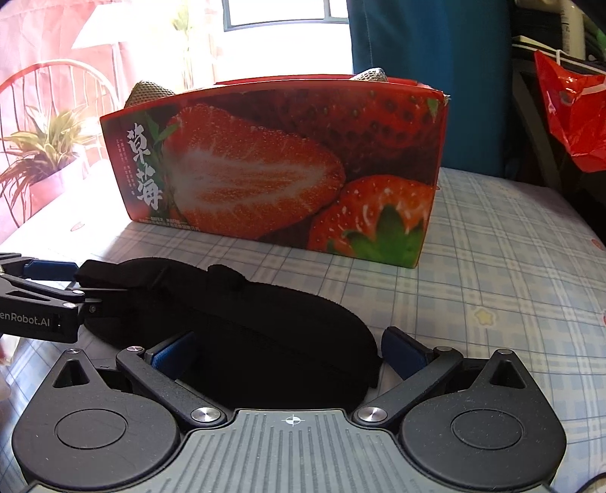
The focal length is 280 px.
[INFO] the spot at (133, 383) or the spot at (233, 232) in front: the spot at (133, 383)
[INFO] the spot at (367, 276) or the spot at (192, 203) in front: the spot at (367, 276)
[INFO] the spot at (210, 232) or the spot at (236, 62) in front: the spot at (210, 232)
